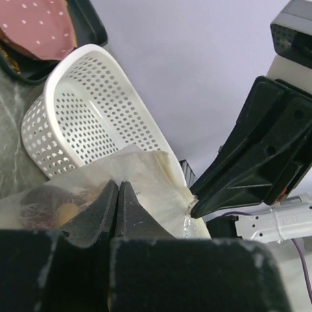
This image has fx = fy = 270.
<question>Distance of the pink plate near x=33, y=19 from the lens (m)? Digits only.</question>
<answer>0.414</answer>
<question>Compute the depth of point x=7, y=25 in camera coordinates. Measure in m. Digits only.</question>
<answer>0.359</answer>
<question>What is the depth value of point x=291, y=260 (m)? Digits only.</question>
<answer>1.222</answer>
